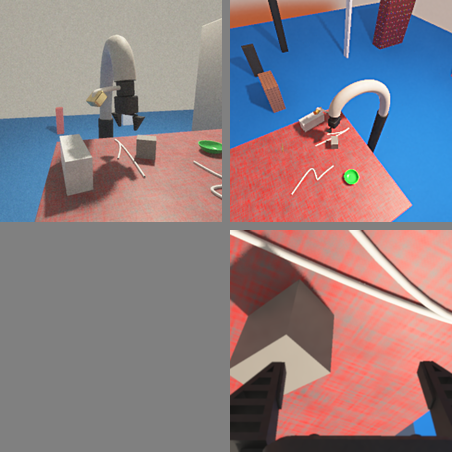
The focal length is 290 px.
Comparing the block seen at (286, 338) with the spot at (431, 344), the nearer to the camera is the block seen at (286, 338).
Comparing the spot at (362, 393) with the spot at (322, 295), the nearer to the camera is the spot at (322, 295).
Comparing the spot at (371, 298) with the spot at (288, 367), the nearer to the camera is the spot at (288, 367).
In this image, the depth of the spot at (362, 235) is roughly 190 mm.
The camera sees the spot at (370, 259) at a depth of 208 mm.
